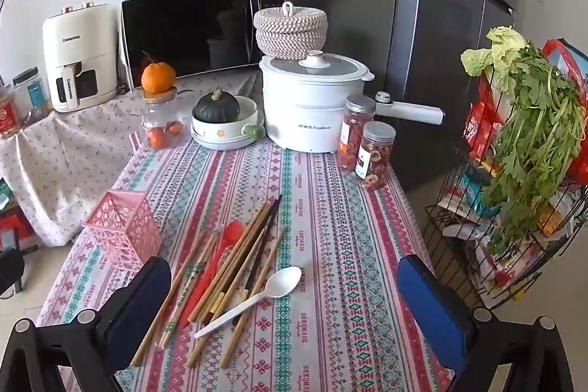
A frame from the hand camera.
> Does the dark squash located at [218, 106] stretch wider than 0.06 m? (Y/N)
Y
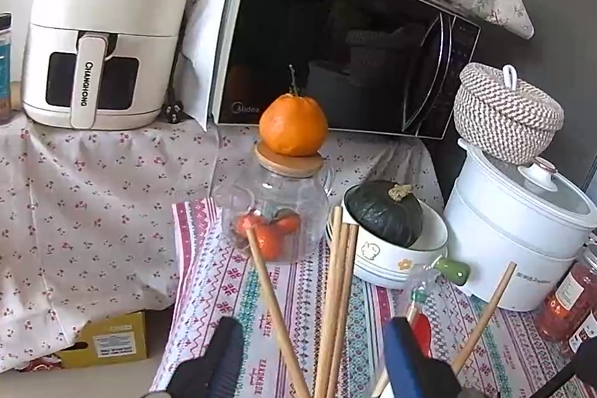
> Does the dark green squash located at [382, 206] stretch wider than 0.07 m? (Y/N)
Y
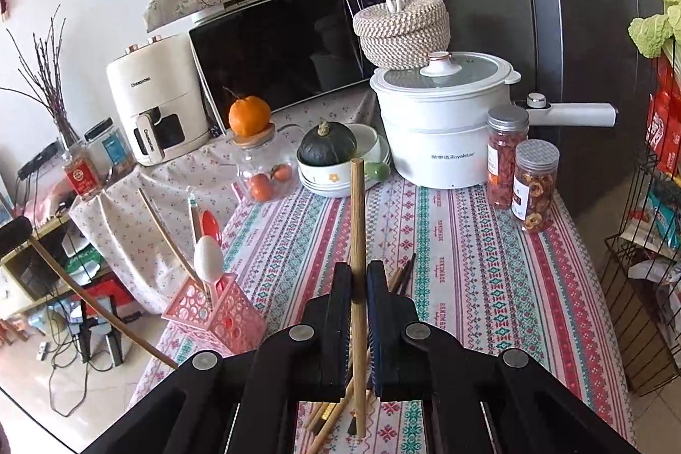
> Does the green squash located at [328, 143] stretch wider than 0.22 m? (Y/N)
N
